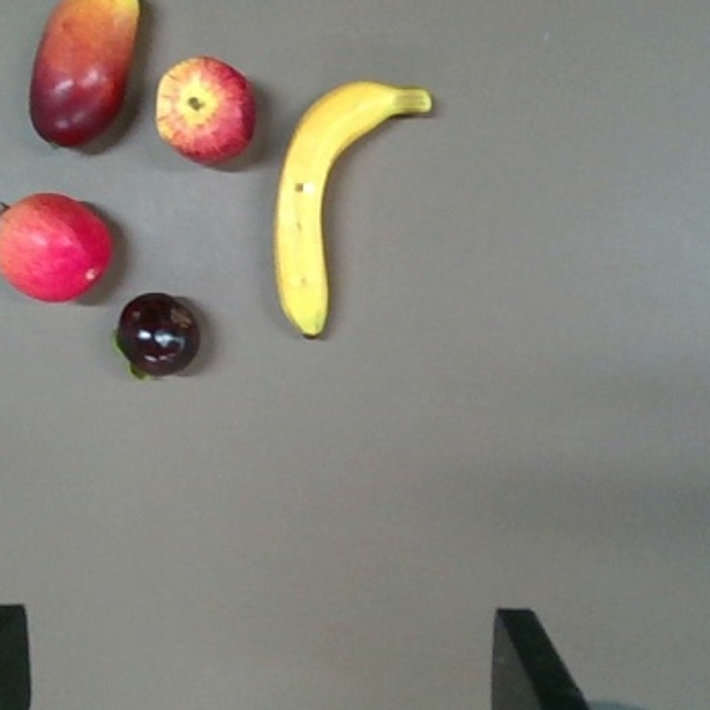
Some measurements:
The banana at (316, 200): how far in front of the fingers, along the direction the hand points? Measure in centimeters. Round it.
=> Roughly 40cm ahead of the tips.
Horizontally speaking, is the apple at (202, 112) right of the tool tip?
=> No
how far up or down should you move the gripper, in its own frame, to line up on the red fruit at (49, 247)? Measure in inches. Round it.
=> Move 4in up.
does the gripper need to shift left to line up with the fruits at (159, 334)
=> Yes
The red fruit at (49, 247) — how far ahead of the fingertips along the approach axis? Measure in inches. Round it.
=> 15in along the approach axis.
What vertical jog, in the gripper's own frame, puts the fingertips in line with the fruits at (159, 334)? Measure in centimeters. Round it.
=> The gripper should go 4cm up.
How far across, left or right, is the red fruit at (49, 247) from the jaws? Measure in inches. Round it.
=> 7in to the left, more or less.
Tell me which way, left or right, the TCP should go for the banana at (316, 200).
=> I'd say right.
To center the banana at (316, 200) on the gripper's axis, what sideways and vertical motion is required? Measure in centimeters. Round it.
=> Move 1cm to the right and 13cm up.
